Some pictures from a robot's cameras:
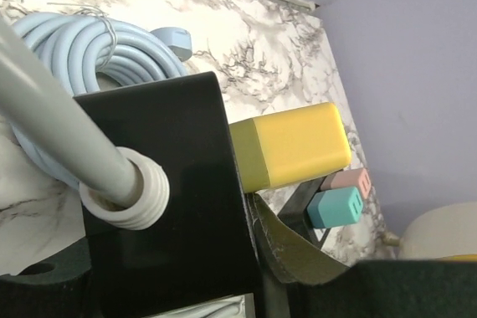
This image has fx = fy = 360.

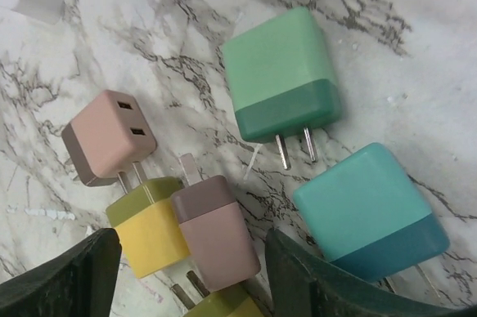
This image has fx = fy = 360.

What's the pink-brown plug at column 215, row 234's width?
approx. 3.0 centimeters

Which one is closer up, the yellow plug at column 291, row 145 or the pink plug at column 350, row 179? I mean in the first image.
the yellow plug

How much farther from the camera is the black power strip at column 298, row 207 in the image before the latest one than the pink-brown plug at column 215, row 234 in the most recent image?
21.9 centimeters

